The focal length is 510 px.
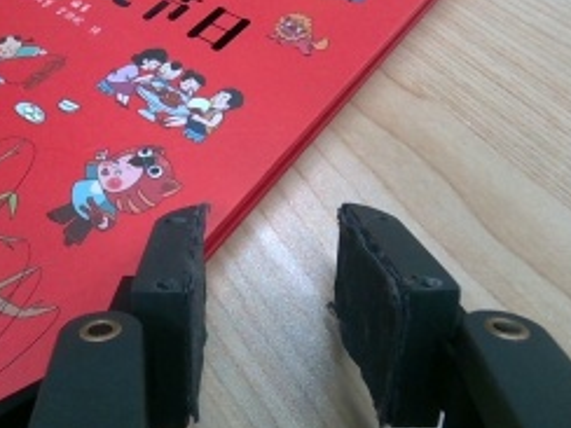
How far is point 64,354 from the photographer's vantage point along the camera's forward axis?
0.191 ft

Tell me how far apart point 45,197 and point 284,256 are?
0.056 metres

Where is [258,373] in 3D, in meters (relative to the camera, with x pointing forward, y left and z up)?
(0.103, 0.006, -0.032)

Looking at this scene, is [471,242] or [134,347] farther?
[471,242]

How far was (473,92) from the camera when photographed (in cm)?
14.6

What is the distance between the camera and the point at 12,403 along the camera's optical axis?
0.199 feet

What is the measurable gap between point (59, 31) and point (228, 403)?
11.2cm

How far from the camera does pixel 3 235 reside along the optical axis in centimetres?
10.6

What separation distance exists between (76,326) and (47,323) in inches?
1.55

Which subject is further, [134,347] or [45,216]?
[45,216]

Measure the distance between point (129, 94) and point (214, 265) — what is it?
51 millimetres

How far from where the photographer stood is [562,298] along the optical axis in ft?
0.377

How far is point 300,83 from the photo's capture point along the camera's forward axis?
13.3 cm

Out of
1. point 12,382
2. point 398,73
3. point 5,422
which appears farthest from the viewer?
point 398,73

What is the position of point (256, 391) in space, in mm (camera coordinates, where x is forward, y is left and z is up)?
(101, 6, -36)

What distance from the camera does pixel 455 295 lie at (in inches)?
2.71

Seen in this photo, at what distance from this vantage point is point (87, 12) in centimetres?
14.5
